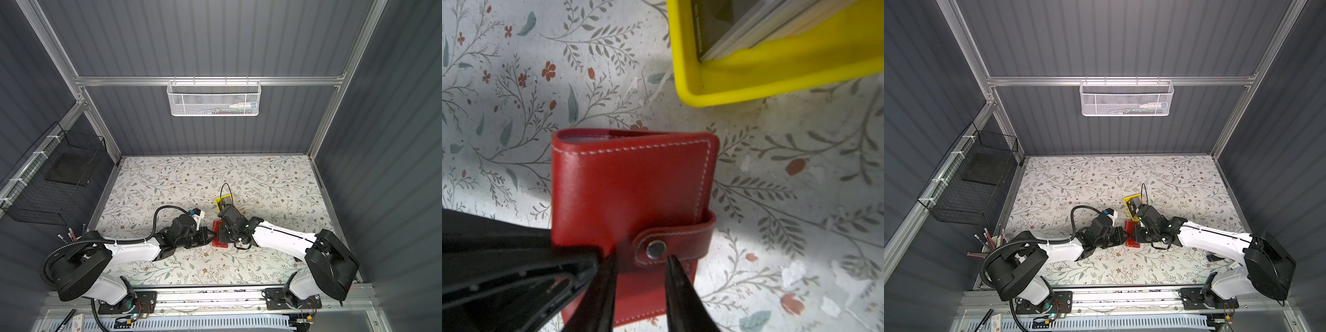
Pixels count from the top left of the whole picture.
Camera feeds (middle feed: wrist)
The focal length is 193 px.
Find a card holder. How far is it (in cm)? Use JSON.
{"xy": [628, 190], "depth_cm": 8.0}
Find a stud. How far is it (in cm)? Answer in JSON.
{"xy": [655, 249], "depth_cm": 8.9}
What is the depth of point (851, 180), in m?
0.104
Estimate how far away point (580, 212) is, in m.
0.081
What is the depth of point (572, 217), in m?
0.081
